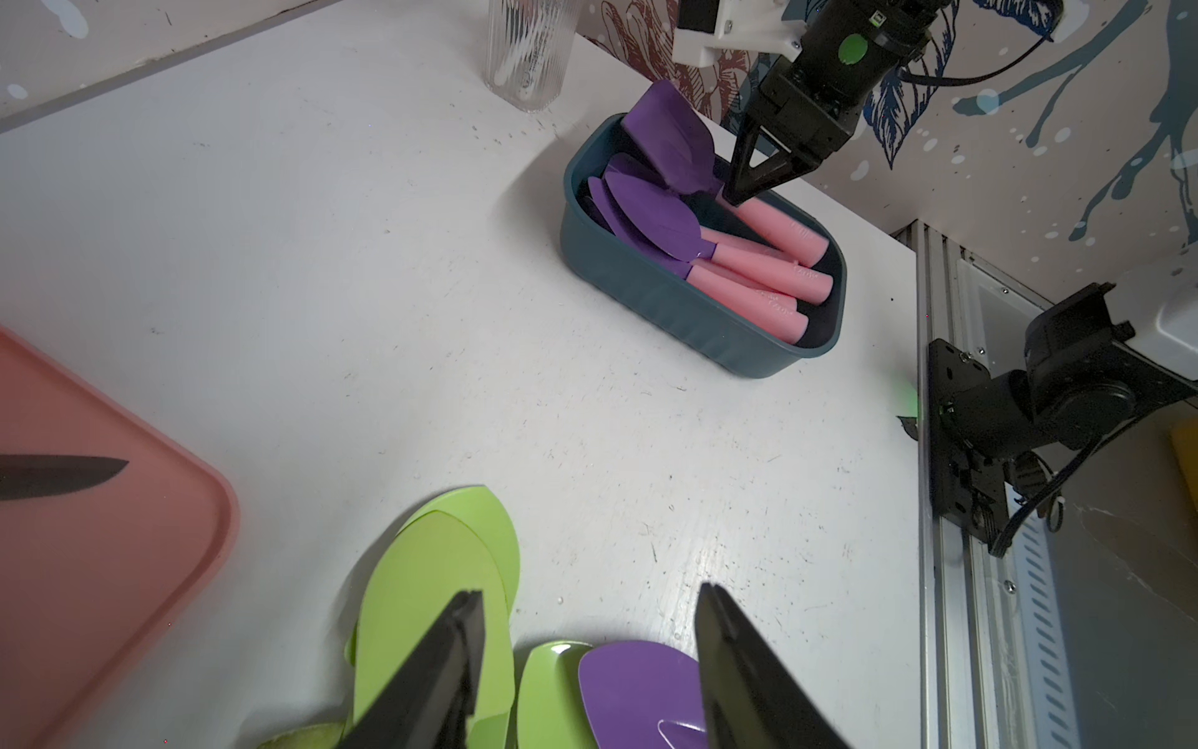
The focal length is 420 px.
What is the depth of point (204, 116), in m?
0.323
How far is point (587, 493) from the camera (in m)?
0.279
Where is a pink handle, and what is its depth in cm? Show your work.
Location: (771, 316)
Opposite edges: (691, 269), (802, 333)
Size in the image = √((802 − 691)² + (333 − 269)²) = 128 px
Actual size ≈ 10.0 cm
Depth = focal length × actual size ÷ size in the image = 420 × 10.0 ÷ 128 = 32.8 cm
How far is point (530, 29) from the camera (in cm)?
40.3
